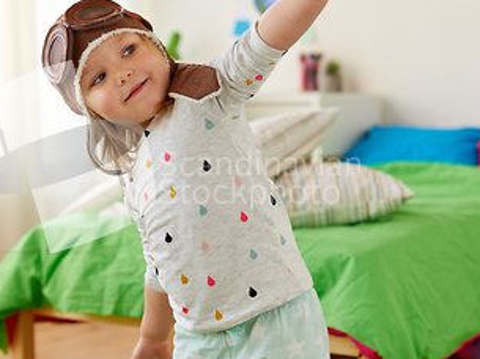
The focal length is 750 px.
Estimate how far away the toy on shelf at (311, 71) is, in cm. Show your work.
Endpoints: (310, 52), (310, 91)
Actual size ≈ 17.2 cm
Apparent size = 91 − 52 = 39 px
Distance = focal length × actual size / apparent size = 750 × 17.2 / 39 = 330.8 cm
